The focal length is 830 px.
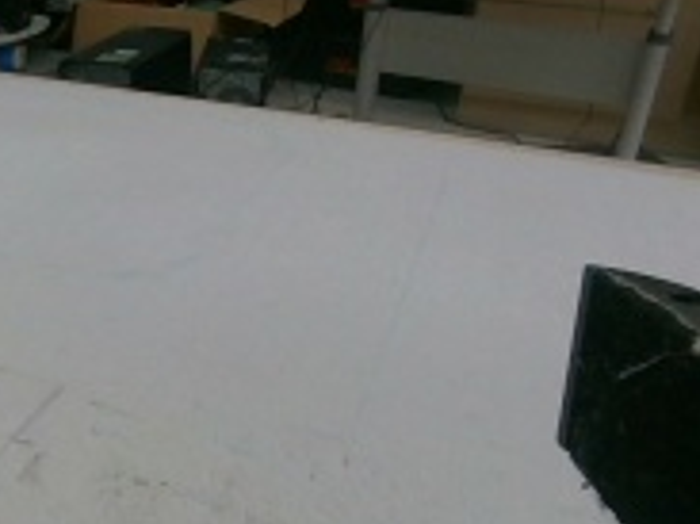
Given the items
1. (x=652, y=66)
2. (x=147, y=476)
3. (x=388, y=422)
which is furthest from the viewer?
(x=652, y=66)

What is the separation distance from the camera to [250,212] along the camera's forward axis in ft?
1.085

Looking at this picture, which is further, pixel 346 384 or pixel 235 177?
pixel 235 177

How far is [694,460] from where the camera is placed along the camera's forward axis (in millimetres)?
86

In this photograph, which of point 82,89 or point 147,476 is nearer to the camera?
point 147,476

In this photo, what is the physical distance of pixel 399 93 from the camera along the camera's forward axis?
9.706 ft

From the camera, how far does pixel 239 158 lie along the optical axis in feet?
1.255

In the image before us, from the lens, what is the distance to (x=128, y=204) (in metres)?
0.323

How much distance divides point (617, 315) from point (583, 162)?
335mm

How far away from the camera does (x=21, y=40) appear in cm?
291.3

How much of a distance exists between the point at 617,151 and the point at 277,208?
1.824 metres

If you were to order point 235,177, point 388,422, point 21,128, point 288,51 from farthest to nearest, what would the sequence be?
point 288,51, point 21,128, point 235,177, point 388,422

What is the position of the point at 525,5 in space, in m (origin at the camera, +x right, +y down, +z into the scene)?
(0.485, -0.734, 2.561)

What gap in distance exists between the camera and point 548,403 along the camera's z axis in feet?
0.780

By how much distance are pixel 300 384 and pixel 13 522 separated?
0.288 ft

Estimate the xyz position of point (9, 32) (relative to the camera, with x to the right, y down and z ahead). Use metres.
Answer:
(-1.263, -0.866, 2.947)

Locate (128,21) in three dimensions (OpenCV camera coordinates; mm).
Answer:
(-715, -783, 2628)

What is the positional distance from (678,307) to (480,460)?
4.96 inches

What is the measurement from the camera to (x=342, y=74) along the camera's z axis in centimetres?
310.9

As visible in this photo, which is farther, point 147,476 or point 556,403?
point 556,403

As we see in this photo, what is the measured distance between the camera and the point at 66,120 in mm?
409

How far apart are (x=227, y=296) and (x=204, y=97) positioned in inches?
64.18

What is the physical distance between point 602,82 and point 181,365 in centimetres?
191.1
